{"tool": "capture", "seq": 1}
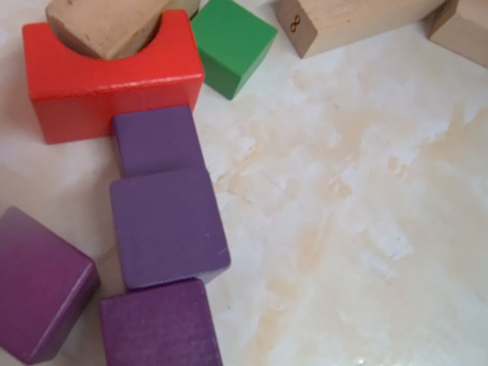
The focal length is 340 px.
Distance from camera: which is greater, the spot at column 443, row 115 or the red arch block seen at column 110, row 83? spot at column 443, row 115
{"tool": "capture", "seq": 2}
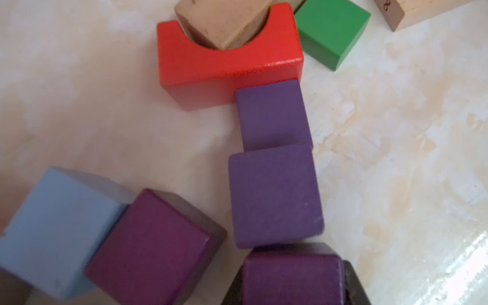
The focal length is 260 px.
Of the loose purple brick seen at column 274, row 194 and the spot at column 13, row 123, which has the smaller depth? loose purple brick seen at column 274, row 194
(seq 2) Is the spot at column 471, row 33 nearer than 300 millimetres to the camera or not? Yes.
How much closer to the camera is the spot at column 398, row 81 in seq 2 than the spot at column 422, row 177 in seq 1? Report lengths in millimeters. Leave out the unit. 49
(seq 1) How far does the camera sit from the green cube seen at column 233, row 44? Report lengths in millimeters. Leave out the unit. 144
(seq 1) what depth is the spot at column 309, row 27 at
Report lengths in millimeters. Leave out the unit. 165
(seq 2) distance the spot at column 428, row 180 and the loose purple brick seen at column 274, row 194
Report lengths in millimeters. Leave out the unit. 77
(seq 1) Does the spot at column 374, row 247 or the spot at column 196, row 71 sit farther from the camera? spot at column 374, row 247
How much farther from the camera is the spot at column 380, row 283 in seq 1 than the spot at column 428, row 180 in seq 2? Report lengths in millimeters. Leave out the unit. 34
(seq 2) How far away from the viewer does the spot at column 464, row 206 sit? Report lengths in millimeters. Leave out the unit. 105
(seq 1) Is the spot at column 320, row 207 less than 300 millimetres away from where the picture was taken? Yes.
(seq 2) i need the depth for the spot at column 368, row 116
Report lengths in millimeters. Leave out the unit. 118
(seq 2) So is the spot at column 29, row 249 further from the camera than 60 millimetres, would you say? Yes.
